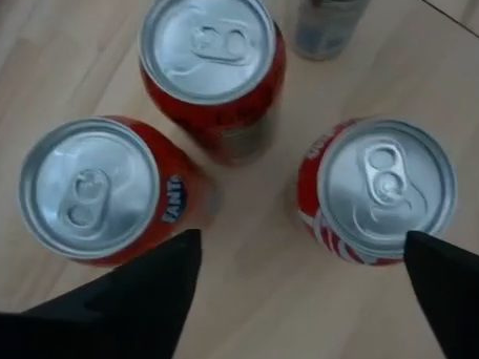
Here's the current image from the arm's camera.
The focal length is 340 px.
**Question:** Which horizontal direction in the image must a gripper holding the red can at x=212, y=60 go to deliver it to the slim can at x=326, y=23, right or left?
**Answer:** right

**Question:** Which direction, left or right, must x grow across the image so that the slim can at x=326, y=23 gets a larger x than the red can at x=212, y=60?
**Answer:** right

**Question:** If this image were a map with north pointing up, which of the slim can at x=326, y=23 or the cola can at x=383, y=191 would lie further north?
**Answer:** the slim can

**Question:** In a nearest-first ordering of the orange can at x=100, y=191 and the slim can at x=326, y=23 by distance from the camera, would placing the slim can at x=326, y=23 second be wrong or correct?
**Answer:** correct

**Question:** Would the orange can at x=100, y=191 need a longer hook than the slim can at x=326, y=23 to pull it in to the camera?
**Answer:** no

